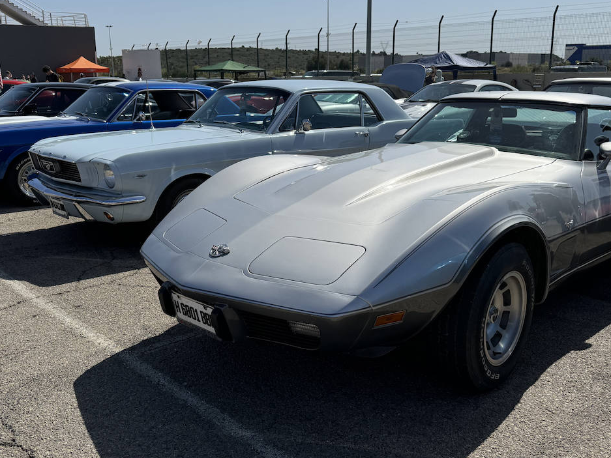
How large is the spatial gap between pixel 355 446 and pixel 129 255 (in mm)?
3571

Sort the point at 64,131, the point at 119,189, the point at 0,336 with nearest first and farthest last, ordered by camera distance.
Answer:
the point at 0,336
the point at 119,189
the point at 64,131

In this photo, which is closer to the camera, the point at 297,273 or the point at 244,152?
the point at 297,273

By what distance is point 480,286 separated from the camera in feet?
9.69

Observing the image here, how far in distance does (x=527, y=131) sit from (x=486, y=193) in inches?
47.8

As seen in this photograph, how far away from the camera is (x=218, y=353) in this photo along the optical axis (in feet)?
12.1

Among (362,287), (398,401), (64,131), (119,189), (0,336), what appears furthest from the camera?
(64,131)

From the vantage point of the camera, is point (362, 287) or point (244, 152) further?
point (244, 152)

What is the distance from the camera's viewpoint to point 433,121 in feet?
15.2

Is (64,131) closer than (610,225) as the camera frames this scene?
No

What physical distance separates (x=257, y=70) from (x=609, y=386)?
3098cm

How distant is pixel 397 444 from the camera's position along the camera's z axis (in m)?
2.80

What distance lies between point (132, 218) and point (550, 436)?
12.7ft

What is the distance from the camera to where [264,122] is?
6.53 m

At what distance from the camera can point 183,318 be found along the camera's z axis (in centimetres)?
311

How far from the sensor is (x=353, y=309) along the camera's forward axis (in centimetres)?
260

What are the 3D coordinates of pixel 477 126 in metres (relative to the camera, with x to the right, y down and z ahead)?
(1.17, -0.70, 4.39)

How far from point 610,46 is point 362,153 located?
19.0 m

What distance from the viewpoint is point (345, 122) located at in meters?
6.97

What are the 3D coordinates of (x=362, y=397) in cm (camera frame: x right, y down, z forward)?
(28, 84, 321)

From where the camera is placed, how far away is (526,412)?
307cm

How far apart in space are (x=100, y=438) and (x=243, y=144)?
376 cm

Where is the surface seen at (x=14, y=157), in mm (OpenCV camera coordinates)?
(-3512, -865, 7723)
